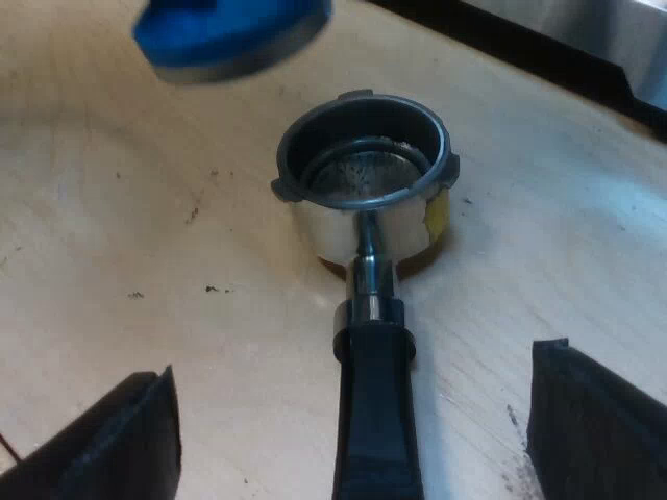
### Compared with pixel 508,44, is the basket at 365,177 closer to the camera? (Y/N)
Y

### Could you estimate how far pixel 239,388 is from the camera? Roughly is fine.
Around 21 centimetres

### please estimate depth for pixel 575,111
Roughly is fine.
Around 28 centimetres

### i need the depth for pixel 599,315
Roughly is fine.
Around 22 centimetres

